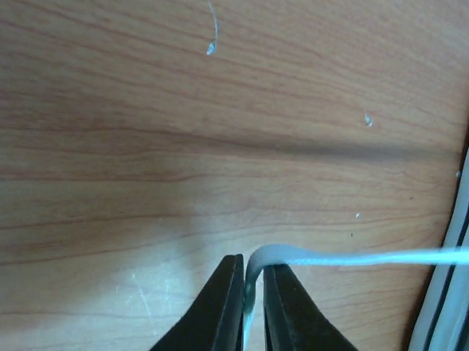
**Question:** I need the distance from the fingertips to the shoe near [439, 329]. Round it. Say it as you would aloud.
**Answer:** six inches

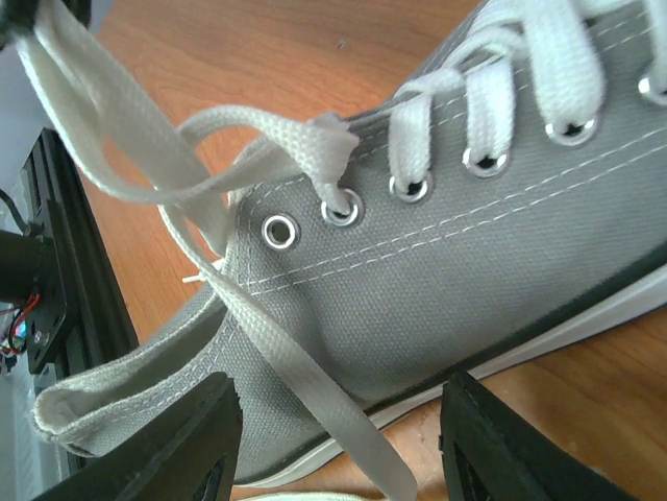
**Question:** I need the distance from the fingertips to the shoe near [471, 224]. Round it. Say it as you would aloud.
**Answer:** two inches

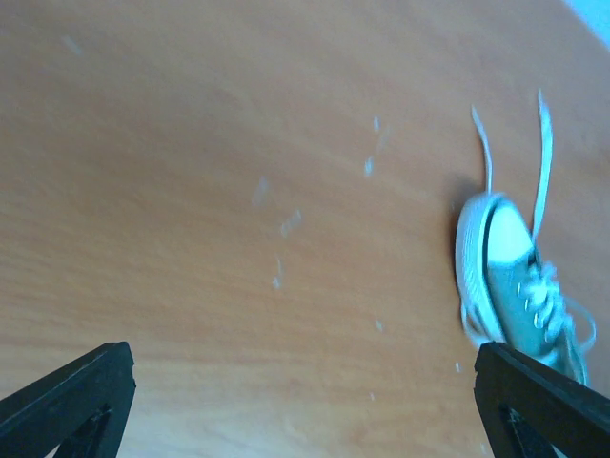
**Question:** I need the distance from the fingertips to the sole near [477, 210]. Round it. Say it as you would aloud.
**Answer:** ten inches

